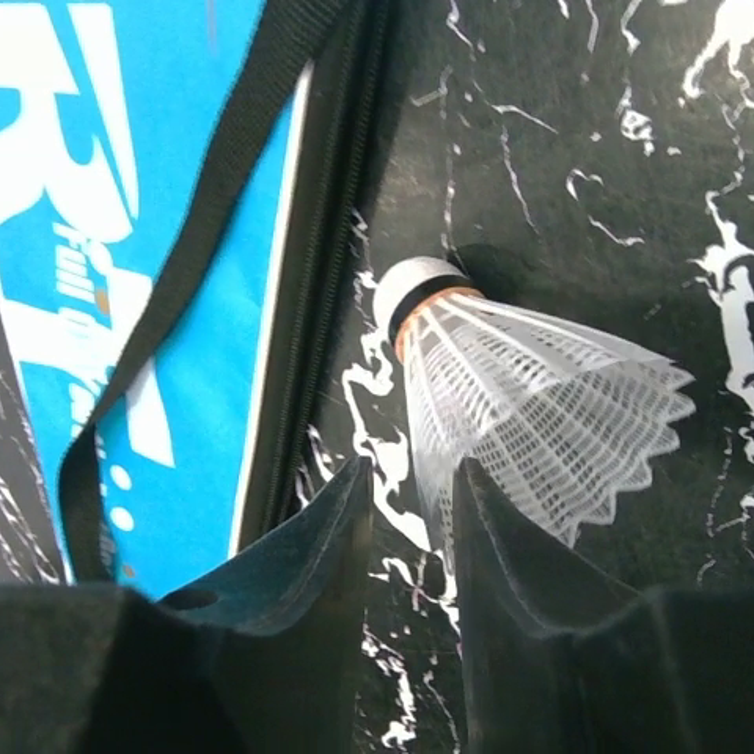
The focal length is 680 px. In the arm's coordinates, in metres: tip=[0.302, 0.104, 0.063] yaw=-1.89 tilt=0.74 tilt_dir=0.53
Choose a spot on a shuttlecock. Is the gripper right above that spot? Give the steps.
Shuttlecock: pixel (530, 401)
Where the gripper would land: (519, 396)
Offset right in the image ≈ 0.020 m
Offset up in the image ≈ 0.017 m
Image right, in the arm's axes = (cos(yaw), sin(yaw)) = (cos(-1.89), sin(-1.89)) = (-0.314, -0.949)
Image up, in the arm's axes = (-sin(yaw), cos(yaw)) = (0.949, -0.314)
Move = offset right × image right + offset up × image up = 0.020 × (-0.314, -0.949) + 0.017 × (0.949, -0.314) = (0.010, -0.024) m
Target = tip + move = (0.302, 0.104) + (0.010, -0.024) = (0.312, 0.080) m
Distance to move = √(0.010² + (-0.024)²) = 0.026 m
Lined up (within 0.02 m)? 0.026 ≥ 0.02, so no
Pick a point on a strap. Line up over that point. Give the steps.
Strap: pixel (223, 204)
Where the gripper would land: (519, 396)
Offset right in the image ≈ -0.093 m
Offset up in the image ≈ 0.046 m
Image right, in the arm's axes = (cos(yaw), sin(yaw)) = (cos(-1.89), sin(-1.89)) = (-0.314, -0.949)
Image up, in the arm's axes = (-sin(yaw), cos(yaw)) = (0.949, -0.314)
Move = offset right × image right + offset up × image up = -0.093 × (-0.314, -0.949) + 0.046 × (0.949, -0.314) = (0.073, 0.074) m
Target = tip + move = (0.302, 0.104) + (0.073, 0.074) = (0.375, 0.178) m
Distance to move = √(0.073² + 0.074²) = 0.104 m
Already lined up (within 0.02 m)? 0.104 ≥ 0.02, so no
